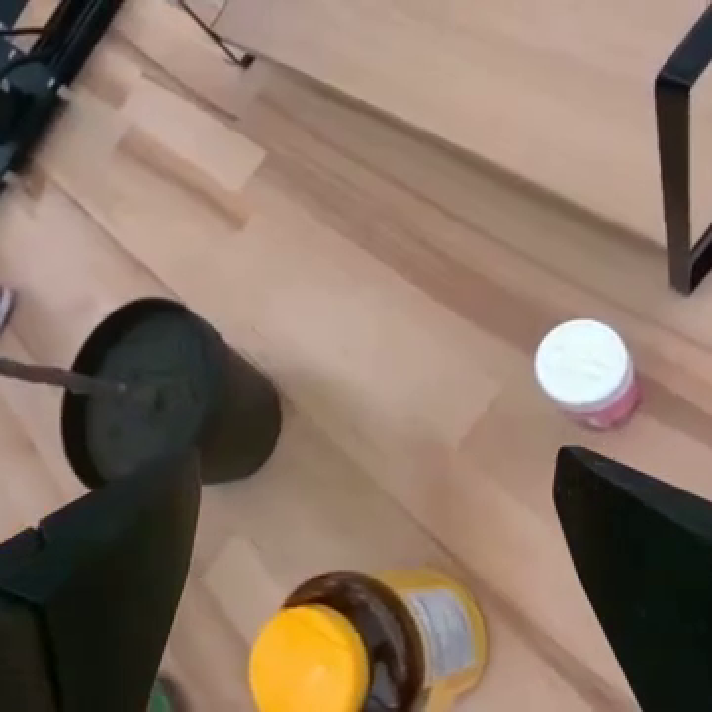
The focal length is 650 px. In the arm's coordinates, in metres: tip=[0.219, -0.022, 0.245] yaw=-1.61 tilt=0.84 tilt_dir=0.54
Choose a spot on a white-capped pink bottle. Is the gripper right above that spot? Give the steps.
White-capped pink bottle: at (580, 372)
Where the gripper would land: (618, 534)
Error right in the picture ≈ 0.004 m
Error up in the picture ≈ 0.063 m
Picture right, in the arm's axes = (cos(yaw), sin(yaw)) = (cos(-1.61), sin(-1.61)) = (-0.039, -0.999)
Picture up, in the arm's axes = (-sin(yaw), cos(yaw)) = (0.999, -0.039)
Move = error right × picture right + error up × picture up = 0.004 × (-0.039, -0.999) + 0.063 × (0.999, -0.039) = (0.063, -0.006) m
New position = tip + move = (0.219, -0.022) + (0.063, -0.006) = (0.282, -0.028) m
Distance to move = √(0.063² + (-0.006)²) = 0.063 m
Lined up (within 0.02 m)? 0.063 ≥ 0.02, so no
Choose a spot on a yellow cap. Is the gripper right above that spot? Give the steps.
Yellow cap: at (358, 643)
Where the gripper would land: (618, 534)
Error right in the picture ≈ -0.079 m
Error up in the picture ≈ -0.044 m
Picture right, in the arm's axes = (cos(yaw), sin(yaw)) = (cos(-1.61), sin(-1.61)) = (-0.039, -0.999)
Picture up, in the arm's axes = (-sin(yaw), cos(yaw)) = (0.999, -0.039)
Move = error right × picture right + error up × picture up = -0.079 × (-0.039, -0.999) + (-0.044) × (0.999, -0.039) = (-0.041, 0.081) m
New position = tip + move = (0.219, -0.022) + (-0.041, 0.081) = (0.178, 0.059) m
Distance to move = √((-0.041)² + 0.081²) = 0.091 m
Lined up (within 0.02 m)? 0.091 ≥ 0.02, so no
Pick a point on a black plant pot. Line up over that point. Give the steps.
Black plant pot: at (171, 404)
Where the gripper would land: (618, 534)
Error right in the picture ≈ -0.222 m
Error up in the picture ≈ 0.074 m
Picture right, in the arm's axes = (cos(yaw), sin(yaw)) = (cos(-1.61), sin(-1.61)) = (-0.039, -0.999)
Picture up, in the arm's axes = (-sin(yaw), cos(yaw)) = (0.999, -0.039)
Move = error right × picture right + error up × picture up = -0.222 × (-0.039, -0.999) + 0.074 × (0.999, -0.039) = (0.083, 0.219) m
New position = tip + move = (0.219, -0.022) + (0.083, 0.219) = (0.302, 0.197) m
Distance to move = √(0.083² + 0.219²) = 0.234 m
Lined up before the move (within 0.02 m)? 0.234 ≥ 0.02, so no
